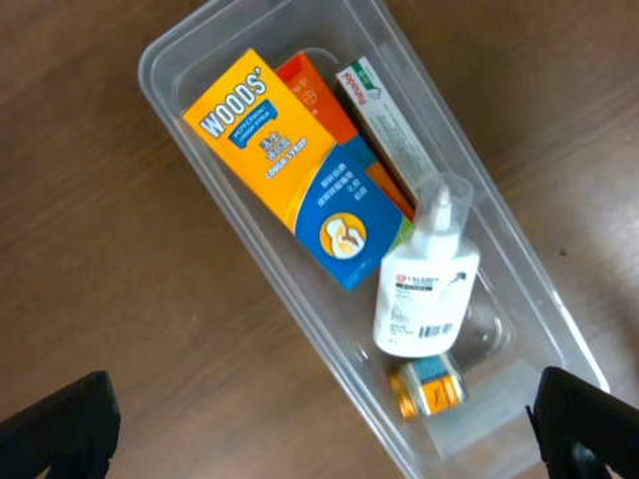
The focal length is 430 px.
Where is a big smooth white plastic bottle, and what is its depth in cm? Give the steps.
Pixel: (427, 273)
Edges: (386, 255), (474, 278)
Size in the image = sqrt((474 - 386)^2 + (278 - 255)^2) = 91 px
Physical size ≈ 6.1 cm
Depth = focal length * physical size / size in the image = 430 * 6.1 / 91 = 28.8 cm
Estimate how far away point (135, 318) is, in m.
0.341
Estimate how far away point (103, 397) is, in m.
0.090
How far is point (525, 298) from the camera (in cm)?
28.4
